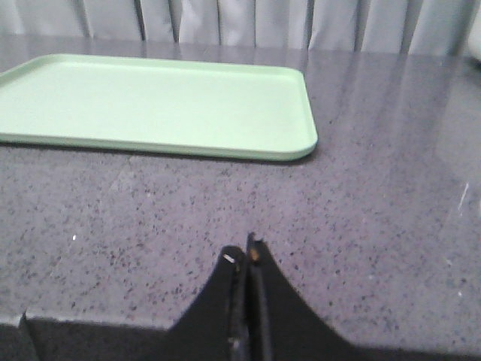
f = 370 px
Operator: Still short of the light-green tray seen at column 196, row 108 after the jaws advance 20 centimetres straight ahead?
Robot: yep
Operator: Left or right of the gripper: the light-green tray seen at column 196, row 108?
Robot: left
